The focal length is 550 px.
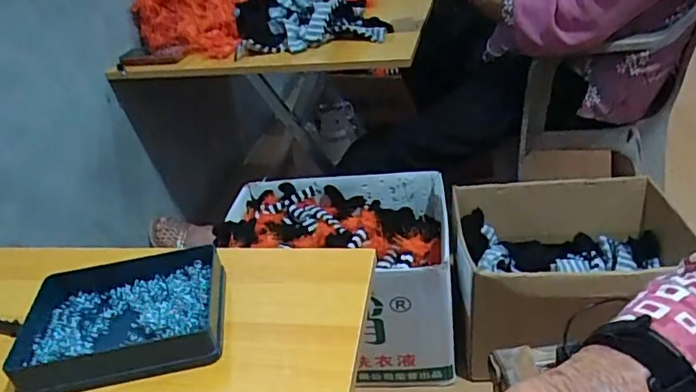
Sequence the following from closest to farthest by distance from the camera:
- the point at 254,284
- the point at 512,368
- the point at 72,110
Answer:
the point at 254,284, the point at 512,368, the point at 72,110

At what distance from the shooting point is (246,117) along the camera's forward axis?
1473mm

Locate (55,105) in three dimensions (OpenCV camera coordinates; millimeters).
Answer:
(-496, -153, 932)

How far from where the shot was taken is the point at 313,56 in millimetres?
1011

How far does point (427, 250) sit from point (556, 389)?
643 mm

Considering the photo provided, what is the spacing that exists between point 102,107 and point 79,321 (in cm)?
70.2

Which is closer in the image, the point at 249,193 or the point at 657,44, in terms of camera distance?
the point at 657,44

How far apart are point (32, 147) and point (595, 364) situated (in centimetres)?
87.8

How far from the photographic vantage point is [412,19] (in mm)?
1119

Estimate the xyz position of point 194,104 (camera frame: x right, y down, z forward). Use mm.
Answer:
(-390, -230, 1390)

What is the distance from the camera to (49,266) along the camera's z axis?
1.710ft

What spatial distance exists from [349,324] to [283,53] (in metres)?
0.696

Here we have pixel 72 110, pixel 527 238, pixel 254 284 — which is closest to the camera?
pixel 254 284

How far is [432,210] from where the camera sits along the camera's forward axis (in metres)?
1.057

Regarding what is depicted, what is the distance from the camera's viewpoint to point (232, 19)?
1102 millimetres

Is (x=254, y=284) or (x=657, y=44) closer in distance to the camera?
(x=254, y=284)

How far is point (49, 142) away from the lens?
2.991ft

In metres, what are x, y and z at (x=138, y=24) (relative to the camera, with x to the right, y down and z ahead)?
(-0.424, -0.348, 1.118)

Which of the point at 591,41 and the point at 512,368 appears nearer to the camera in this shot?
the point at 512,368

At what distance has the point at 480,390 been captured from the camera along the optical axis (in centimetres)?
96.5

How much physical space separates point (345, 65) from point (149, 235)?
58.5 cm

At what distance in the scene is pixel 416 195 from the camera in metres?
1.055

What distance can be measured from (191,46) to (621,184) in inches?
34.30
